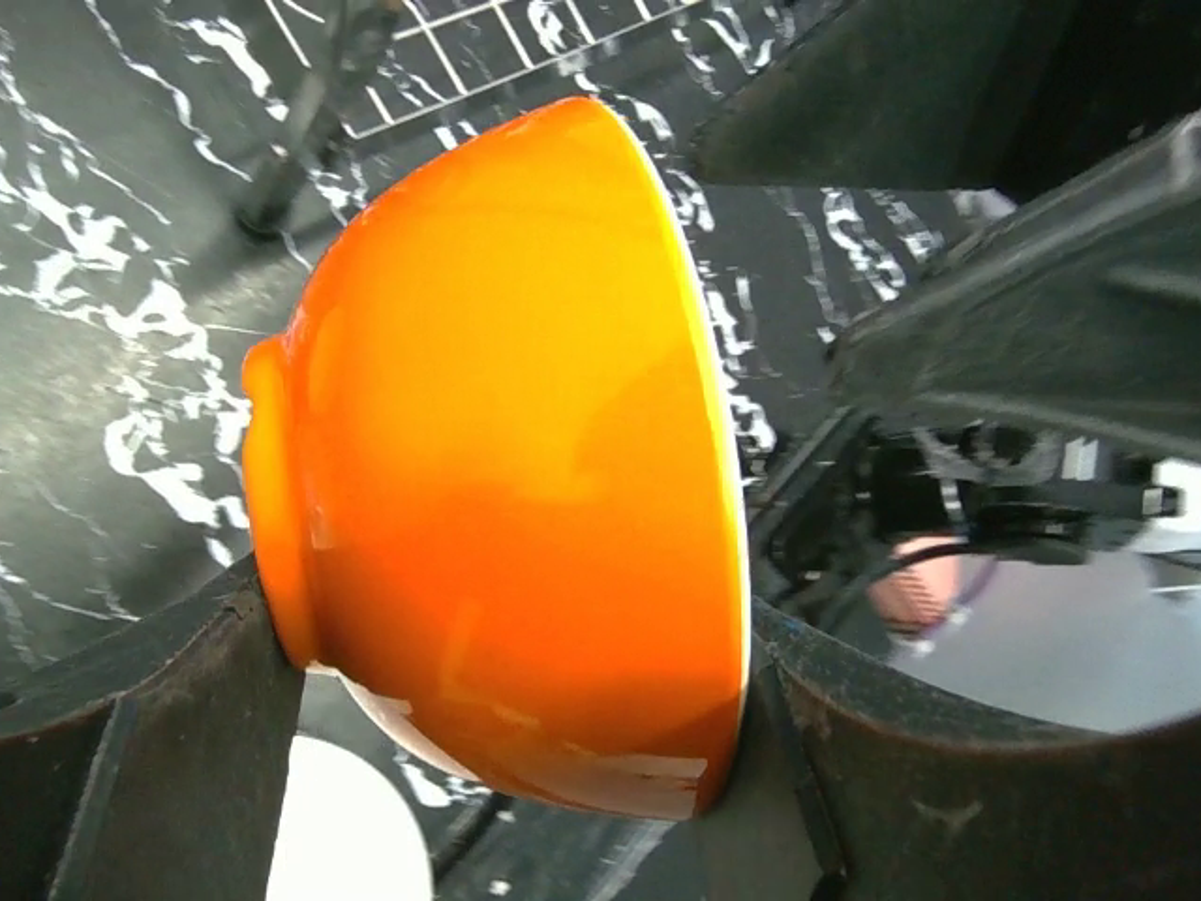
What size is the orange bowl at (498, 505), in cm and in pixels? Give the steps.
True span ≈ 8.5 cm
Edges: (451, 152), (532, 796)
Span in pixels = √((532 - 451)² + (796 - 152)²) = 649 px
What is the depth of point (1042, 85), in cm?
17.8
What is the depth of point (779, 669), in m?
0.087
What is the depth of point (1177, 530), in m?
0.348
